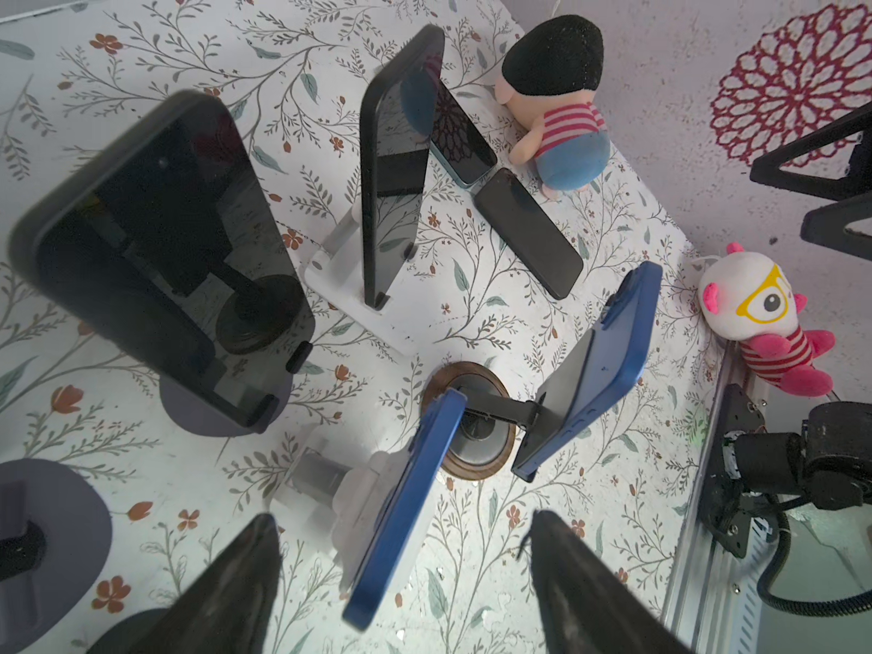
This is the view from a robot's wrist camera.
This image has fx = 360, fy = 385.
Turning the photo 90 degrees so its right edge becomes the bottom, would the phone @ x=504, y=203 be below or above the gripper?
A) above
B) below
B)
Nudging the phone sideways with fingers on its left side in the camera's view: toward the gripper or away from the gripper?
A) away from the gripper
B) toward the gripper
A)
